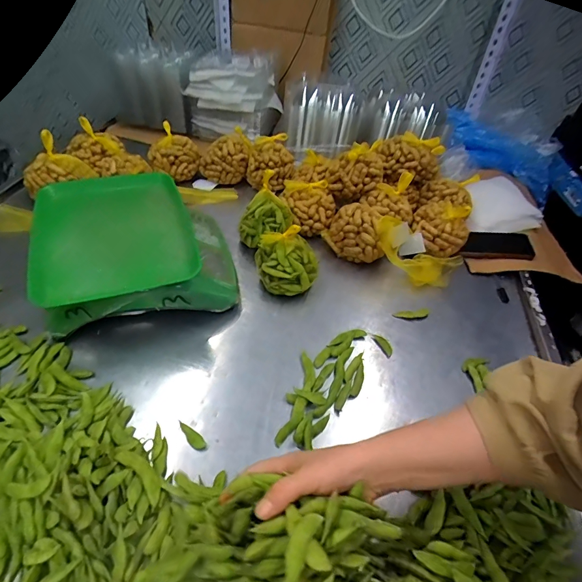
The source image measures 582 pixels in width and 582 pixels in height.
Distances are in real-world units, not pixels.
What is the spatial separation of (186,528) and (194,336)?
284 mm

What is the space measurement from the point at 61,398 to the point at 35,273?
0.17m

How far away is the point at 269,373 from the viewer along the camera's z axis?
1.831 ft

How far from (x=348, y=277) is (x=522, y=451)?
438 mm

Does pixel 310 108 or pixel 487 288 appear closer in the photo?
pixel 487 288

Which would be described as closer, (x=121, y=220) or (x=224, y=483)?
(x=224, y=483)

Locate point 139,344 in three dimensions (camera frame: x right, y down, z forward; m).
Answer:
(-0.233, 0.082, 0.564)

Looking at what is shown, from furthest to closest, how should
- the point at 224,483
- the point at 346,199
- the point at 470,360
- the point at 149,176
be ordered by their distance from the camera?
the point at 346,199 > the point at 149,176 > the point at 470,360 > the point at 224,483

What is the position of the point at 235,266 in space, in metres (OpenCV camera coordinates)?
(-0.103, -0.046, 0.688)

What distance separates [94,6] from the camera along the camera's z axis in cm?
105.7

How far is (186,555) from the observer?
318 mm

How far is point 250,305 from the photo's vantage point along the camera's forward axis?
63.0 centimetres

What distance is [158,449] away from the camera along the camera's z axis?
456 millimetres

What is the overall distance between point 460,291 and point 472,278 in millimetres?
56

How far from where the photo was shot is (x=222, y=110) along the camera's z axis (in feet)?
2.99

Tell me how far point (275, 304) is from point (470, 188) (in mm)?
519

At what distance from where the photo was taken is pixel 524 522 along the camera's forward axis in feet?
1.37

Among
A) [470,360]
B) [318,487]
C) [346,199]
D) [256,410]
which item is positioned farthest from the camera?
[346,199]

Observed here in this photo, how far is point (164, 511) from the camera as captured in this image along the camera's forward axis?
0.40m

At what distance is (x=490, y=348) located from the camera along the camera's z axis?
61.5 cm

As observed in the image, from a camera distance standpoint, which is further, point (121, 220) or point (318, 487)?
point (121, 220)

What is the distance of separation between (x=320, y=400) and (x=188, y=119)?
81.5cm

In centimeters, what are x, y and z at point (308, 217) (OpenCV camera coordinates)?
(3.5, -14.7, 73.5)
